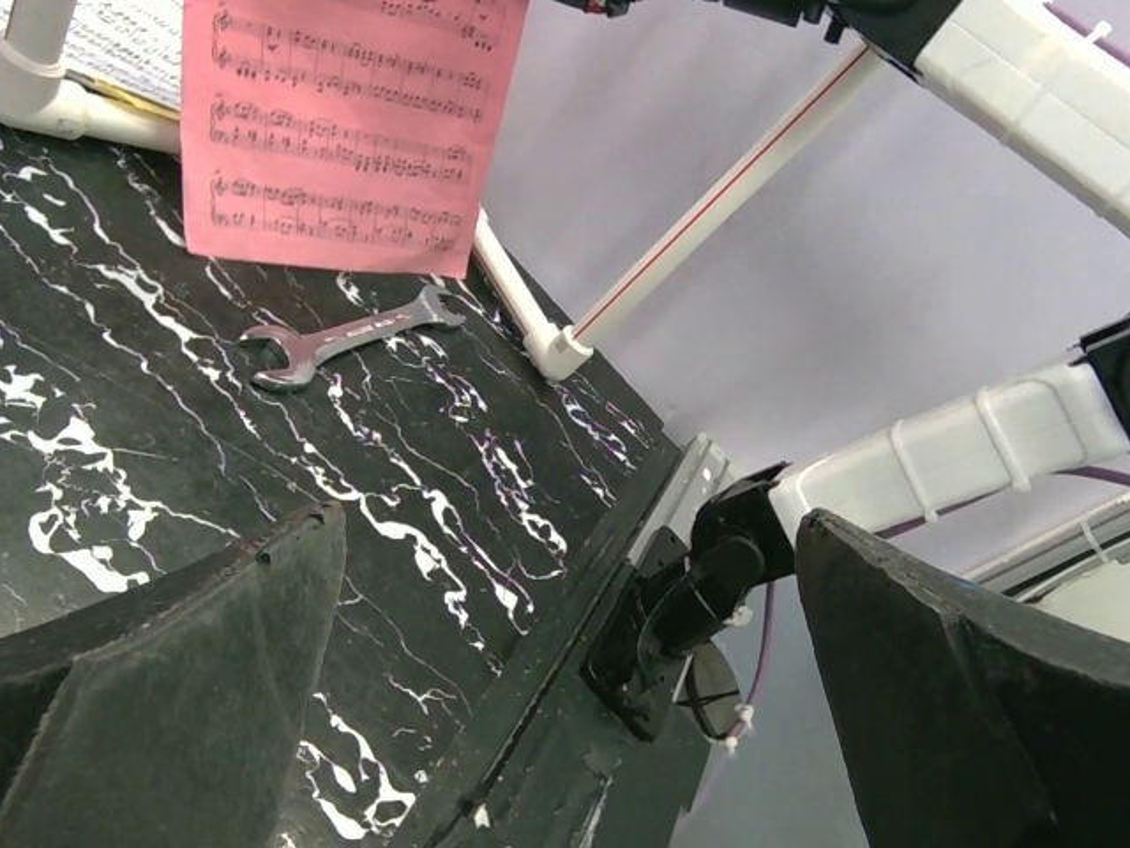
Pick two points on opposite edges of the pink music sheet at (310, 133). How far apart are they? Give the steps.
Physical size ≈ 20.7 cm
Endpoints: (180, 131), (493, 138)
Size in the image = √((493 − 180)² + (138 − 131)²) = 313 px
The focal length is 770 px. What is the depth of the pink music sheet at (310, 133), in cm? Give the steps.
Distance = focal length × physical size / size in the image = 770 × 20.7 / 313 = 50.9 cm
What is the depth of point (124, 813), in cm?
7.8
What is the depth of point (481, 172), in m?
0.57
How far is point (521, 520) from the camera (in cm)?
55.4
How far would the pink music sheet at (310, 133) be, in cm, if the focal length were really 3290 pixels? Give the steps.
Distance = focal length × physical size / size in the image = 3290 × 20.7 / 313 = 217.6 cm
